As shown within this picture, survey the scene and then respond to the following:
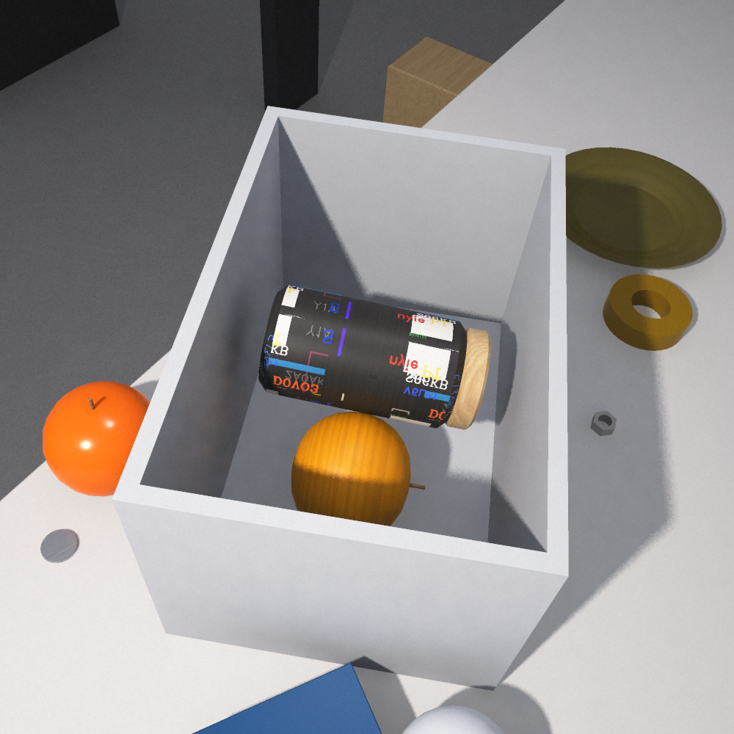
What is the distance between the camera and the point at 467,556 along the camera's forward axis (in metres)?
0.339

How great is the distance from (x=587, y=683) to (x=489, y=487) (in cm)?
13.9

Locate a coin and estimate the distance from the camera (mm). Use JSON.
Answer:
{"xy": [59, 546], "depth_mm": 506}

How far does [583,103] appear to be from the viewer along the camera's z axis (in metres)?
0.853

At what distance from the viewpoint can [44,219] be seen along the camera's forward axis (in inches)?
73.39

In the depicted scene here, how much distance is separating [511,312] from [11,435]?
121.6 centimetres

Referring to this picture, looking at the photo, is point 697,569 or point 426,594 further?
point 697,569

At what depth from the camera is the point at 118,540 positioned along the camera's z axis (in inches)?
20.21

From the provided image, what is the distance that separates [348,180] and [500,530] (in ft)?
0.855

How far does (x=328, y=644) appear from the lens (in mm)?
449

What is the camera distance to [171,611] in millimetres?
446

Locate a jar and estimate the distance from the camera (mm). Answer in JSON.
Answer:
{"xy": [373, 358], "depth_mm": 467}

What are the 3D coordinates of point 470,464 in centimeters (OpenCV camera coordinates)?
(7.4, 7.0, 56.2)

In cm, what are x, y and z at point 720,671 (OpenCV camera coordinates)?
(21.8, 18.7, 48.6)

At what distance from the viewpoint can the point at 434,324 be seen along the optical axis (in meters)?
0.483

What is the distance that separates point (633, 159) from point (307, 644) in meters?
0.564

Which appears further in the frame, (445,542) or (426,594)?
(426,594)

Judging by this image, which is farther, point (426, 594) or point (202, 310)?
point (202, 310)

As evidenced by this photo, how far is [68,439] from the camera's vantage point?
0.484 metres
